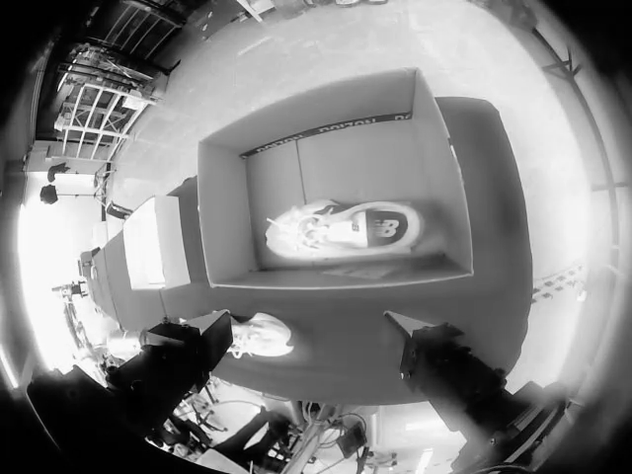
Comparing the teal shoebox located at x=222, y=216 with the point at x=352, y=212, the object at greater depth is the teal shoebox located at x=222, y=216.
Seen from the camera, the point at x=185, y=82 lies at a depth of 174.0 cm.
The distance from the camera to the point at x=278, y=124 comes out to 34.6 cm.
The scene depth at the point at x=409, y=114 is 31.7 cm.
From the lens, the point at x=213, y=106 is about 152.2 cm away.
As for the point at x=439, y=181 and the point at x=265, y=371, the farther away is the point at x=265, y=371.
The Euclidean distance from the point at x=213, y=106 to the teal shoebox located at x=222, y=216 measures 179.0 cm.
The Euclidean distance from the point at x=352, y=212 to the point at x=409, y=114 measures 23.6 cm.
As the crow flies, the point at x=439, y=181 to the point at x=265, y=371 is 62.6 cm.
